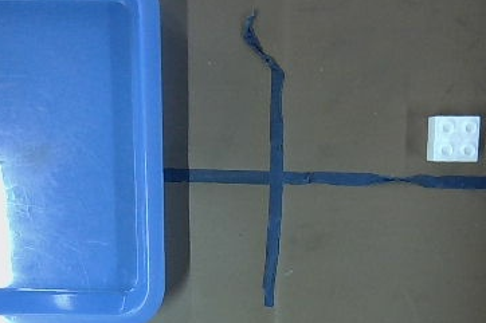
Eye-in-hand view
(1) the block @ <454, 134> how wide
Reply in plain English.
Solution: To grasp the block @ <454, 134>, the gripper must open about 3.5 centimeters.
